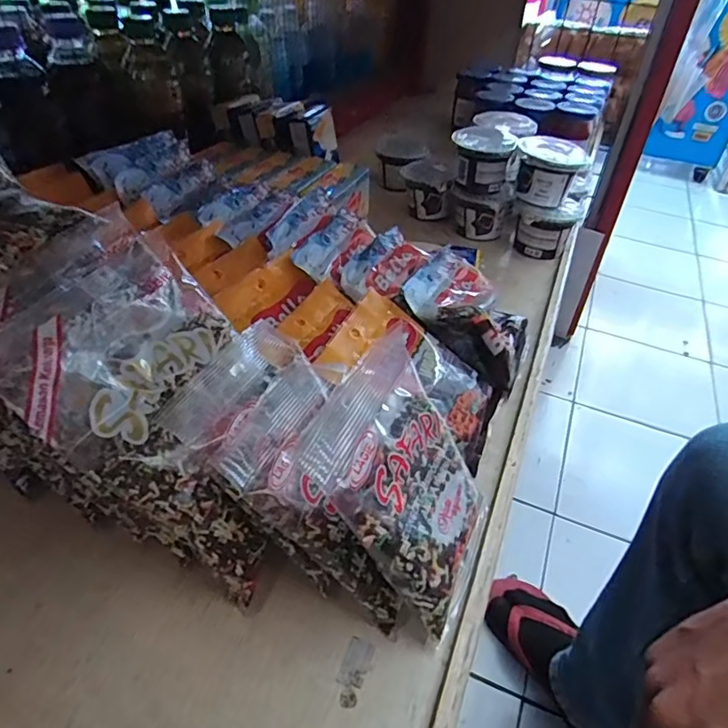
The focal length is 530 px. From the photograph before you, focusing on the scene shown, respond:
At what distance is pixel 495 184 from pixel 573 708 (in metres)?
0.603

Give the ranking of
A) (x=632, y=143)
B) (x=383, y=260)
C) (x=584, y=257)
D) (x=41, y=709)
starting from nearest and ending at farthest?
(x=41, y=709)
(x=383, y=260)
(x=632, y=143)
(x=584, y=257)

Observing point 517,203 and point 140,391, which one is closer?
point 140,391

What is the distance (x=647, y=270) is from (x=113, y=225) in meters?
1.562

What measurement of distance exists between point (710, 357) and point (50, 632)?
4.738 feet

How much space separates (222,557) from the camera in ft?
0.865

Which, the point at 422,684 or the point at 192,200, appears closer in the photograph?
the point at 422,684

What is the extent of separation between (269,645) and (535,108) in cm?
69.7

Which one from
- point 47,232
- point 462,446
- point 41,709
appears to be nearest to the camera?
point 41,709

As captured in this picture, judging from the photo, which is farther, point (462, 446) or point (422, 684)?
point (462, 446)

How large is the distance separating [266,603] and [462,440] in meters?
0.147

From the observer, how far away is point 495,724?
0.684 meters

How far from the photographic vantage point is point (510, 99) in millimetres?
708

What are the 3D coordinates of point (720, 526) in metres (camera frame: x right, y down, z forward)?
(0.248, 0.112, 0.358)

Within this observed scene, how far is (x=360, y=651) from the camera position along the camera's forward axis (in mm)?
260

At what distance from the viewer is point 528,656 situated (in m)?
0.716

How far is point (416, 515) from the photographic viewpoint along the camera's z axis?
0.815 feet

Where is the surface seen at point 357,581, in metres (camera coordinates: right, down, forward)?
(-0.003, 0.105, 0.258)

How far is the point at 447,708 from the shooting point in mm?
235

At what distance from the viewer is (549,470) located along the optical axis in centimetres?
99.2

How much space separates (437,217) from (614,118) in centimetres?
61.1

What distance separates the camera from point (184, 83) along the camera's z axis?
56.8 cm

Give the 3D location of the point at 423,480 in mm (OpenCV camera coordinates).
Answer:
(29, 57, 259)
